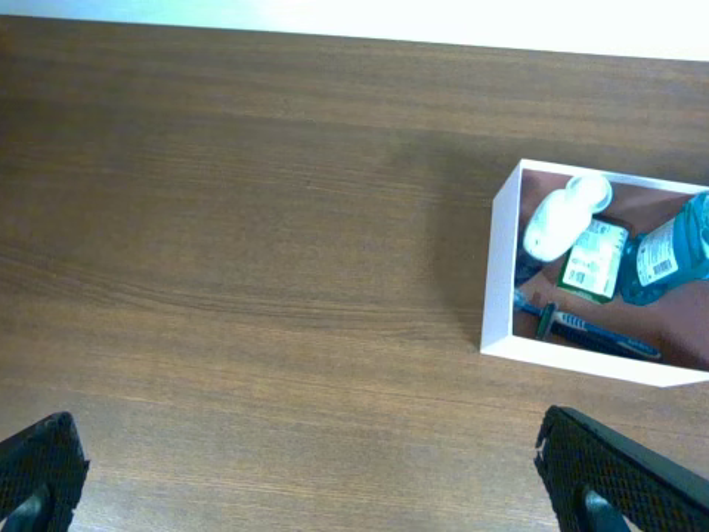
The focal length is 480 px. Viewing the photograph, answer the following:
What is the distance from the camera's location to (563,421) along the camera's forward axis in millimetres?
91

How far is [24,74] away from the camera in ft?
2.115

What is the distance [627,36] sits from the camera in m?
0.650

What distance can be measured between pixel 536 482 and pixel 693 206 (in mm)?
306

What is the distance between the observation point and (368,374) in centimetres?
51.9

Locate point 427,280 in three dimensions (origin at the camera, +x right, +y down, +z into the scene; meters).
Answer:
(0.082, 0.016, 0.558)

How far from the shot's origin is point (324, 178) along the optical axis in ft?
1.969

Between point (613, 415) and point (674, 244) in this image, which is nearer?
point (674, 244)

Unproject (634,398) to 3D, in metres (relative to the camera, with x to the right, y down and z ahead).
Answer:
(0.291, 0.138, 0.520)

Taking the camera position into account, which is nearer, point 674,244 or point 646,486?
point 646,486

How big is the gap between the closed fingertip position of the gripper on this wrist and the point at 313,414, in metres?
0.428

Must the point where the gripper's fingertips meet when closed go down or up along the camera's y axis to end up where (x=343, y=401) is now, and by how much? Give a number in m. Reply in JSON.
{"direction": "down", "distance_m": 0.109}

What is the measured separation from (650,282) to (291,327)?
0.377m

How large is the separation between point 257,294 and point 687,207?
0.444m

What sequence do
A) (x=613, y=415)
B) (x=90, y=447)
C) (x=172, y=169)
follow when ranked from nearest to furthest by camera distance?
(x=90, y=447) → (x=613, y=415) → (x=172, y=169)

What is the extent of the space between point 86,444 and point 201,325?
0.170 m

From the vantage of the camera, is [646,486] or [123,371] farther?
[123,371]

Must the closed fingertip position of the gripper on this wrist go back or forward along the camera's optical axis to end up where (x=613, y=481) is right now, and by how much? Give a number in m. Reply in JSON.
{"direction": "back", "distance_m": 0.018}

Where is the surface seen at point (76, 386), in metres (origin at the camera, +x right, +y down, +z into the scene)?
(-0.307, 0.133, 0.503)

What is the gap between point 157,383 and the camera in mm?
508

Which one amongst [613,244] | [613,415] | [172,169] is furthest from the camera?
[172,169]

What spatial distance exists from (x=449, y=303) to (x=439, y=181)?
0.515 ft

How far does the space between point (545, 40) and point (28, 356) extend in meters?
0.762

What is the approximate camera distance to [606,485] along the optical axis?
79 mm

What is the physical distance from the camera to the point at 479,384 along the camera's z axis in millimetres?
520

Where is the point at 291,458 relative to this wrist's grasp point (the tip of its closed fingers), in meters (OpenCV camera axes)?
(-0.057, 0.164, 0.392)

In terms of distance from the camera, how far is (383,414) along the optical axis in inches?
19.92
